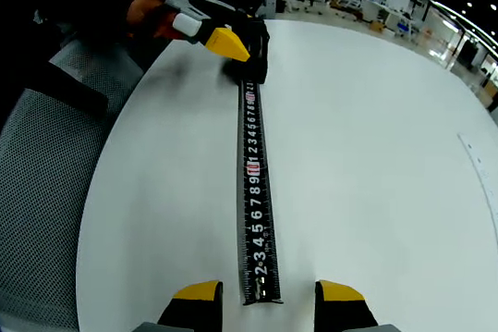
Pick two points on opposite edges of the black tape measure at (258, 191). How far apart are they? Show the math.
Real size ~ 2.4 cm
Endpoints: (240, 193), (269, 191)
Apparent size = sqrt((269 - 240)**2 + (193 - 191)**2) = 29 px
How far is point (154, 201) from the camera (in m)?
0.155
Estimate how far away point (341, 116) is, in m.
0.211
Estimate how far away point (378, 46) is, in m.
0.357
